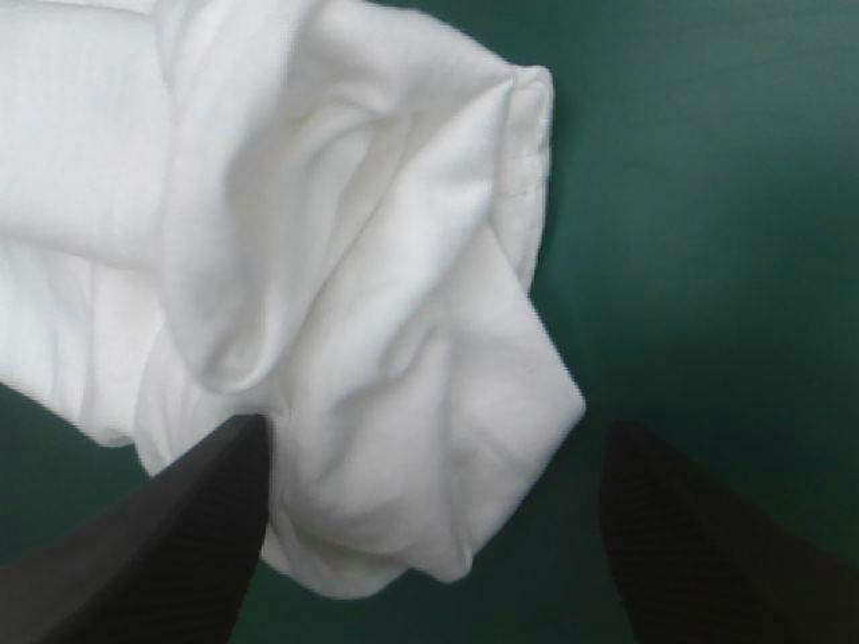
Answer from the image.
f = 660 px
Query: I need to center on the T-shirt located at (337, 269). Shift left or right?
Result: left
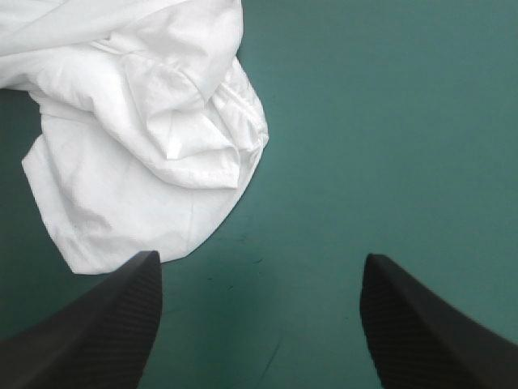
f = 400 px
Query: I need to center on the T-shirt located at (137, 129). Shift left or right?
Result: left
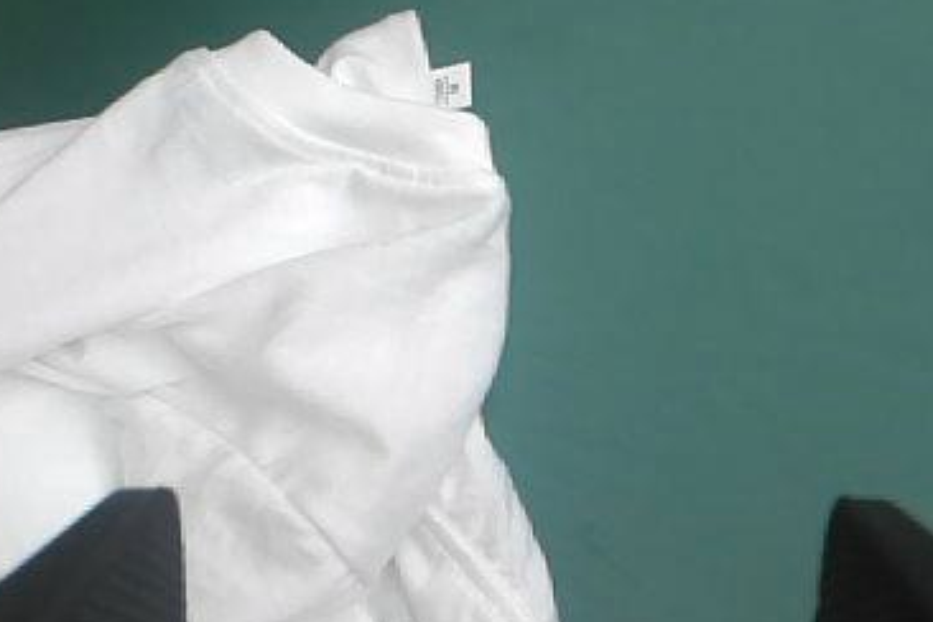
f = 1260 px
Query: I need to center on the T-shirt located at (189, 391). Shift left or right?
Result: left
